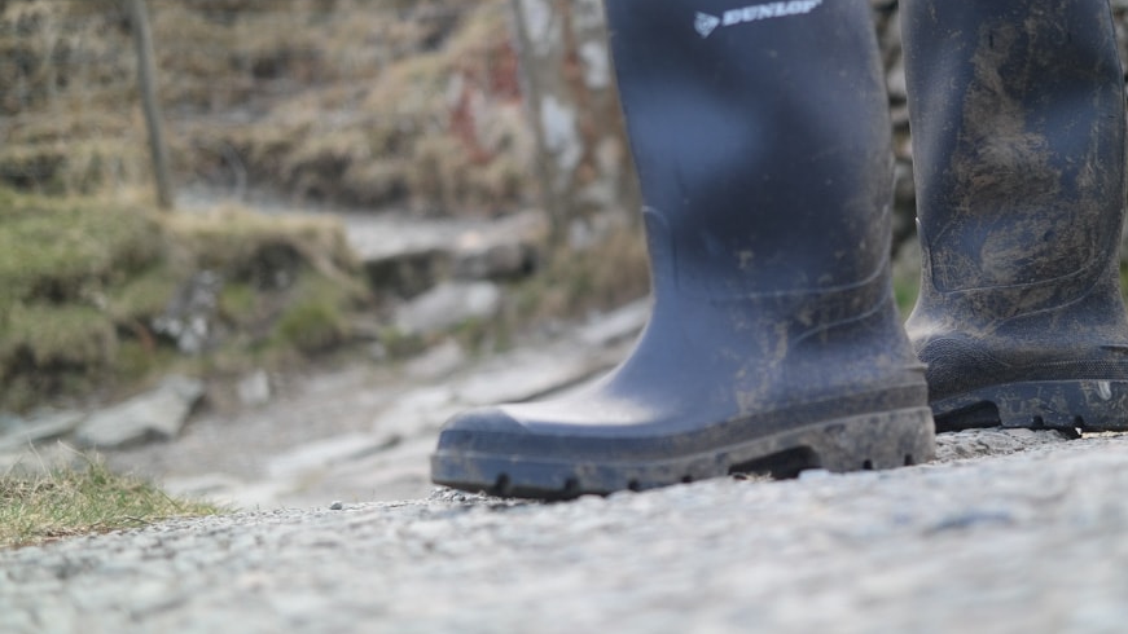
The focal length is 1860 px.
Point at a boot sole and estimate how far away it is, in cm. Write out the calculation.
Location: (724, 462)
Edge pixels: (437, 481), (934, 439)
Span in the image = √((934 − 437)² + (481 − 439)²) = 499 px
Real span ≈ 28.0 cm
Distance from the camera = focal length × real span ÷ span in the image = 1860 × 28.0 ÷ 499 = 104.4 cm
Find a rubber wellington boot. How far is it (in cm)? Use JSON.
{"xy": [1014, 158], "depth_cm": 119.5}
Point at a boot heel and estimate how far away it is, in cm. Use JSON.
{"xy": [1047, 405], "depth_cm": 119.3}
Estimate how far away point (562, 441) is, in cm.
103.3
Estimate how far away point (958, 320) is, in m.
1.21
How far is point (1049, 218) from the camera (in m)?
1.19
